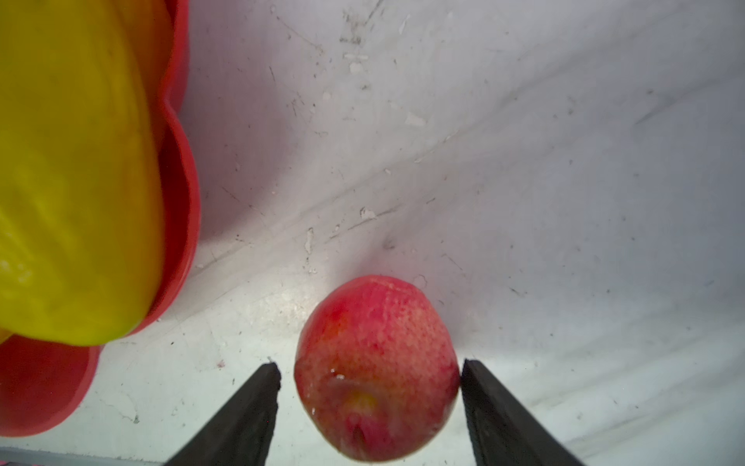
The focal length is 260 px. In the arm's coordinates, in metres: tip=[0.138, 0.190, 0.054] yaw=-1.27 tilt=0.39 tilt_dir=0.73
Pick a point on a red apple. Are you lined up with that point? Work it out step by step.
Red apple: pixel (376, 363)
Where the gripper would land: (365, 375)
Offset right in the image ≈ 0.006 m
Offset up in the image ≈ 0.013 m
Image right, in the arm's axes = (cos(yaw), sin(yaw)) = (cos(-1.27), sin(-1.27)) = (0.296, -0.955)
Image up, in the arm's axes = (-sin(yaw), cos(yaw)) = (0.955, 0.296)
Move = offset right × image right + offset up × image up = 0.006 × (0.296, -0.955) + 0.013 × (0.955, 0.296) = (0.014, -0.002) m
New position = tip + move = (0.138, 0.190) + (0.014, -0.002) = (0.152, 0.188) m
Distance to move = √(0.014² + (-0.002)²) = 0.014 m
Lined up (within 0.02 m)? 0.014 < 0.02, so yes
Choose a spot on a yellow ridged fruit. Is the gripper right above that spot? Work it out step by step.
Yellow ridged fruit: pixel (81, 199)
Where the gripper would land: (365, 375)
Offset right in the image ≈ -0.070 m
Offset up in the image ≈ 0.061 m
Image right, in the arm's axes = (cos(yaw), sin(yaw)) = (cos(-1.27), sin(-1.27)) = (0.296, -0.955)
Image up, in the arm's axes = (-sin(yaw), cos(yaw)) = (0.955, 0.296)
Move = offset right × image right + offset up × image up = -0.070 × (0.296, -0.955) + 0.061 × (0.955, 0.296) = (0.038, 0.085) m
New position = tip + move = (0.138, 0.190) + (0.038, 0.085) = (0.176, 0.275) m
Distance to move = √(0.038² + 0.085²) = 0.093 m
Lined up (within 0.02 m)? 0.093 ≥ 0.02, so no
